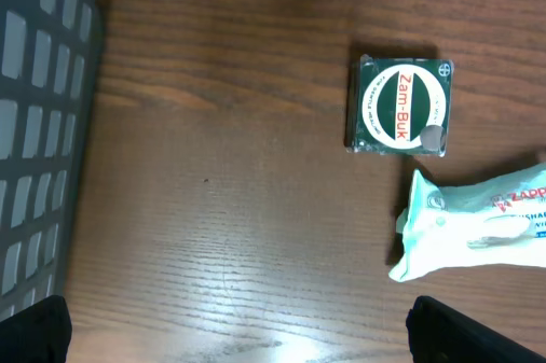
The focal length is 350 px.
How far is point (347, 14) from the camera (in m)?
0.25
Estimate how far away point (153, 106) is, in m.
0.27
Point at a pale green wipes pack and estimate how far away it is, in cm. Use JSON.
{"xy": [497, 221], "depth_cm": 22.5}
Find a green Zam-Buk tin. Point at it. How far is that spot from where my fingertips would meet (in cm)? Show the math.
Where the fingertips would meet: pixel (232, 317), depth ≈ 9.5 cm
Green Zam-Buk tin: pixel (399, 94), depth ≈ 23.2 cm
Ahead = object depth − fingertip depth = 23.2 − 9.5 = 13.7 cm
Right of the fingertips ≈ 11.0 cm
Down from the fingertips ≈ -10.0 cm
Straight-line distance = √(ahead² + right² + down²) = √(13.7² + 11.0² + (-10.0)²) = 20.2 cm
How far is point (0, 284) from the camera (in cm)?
18.2
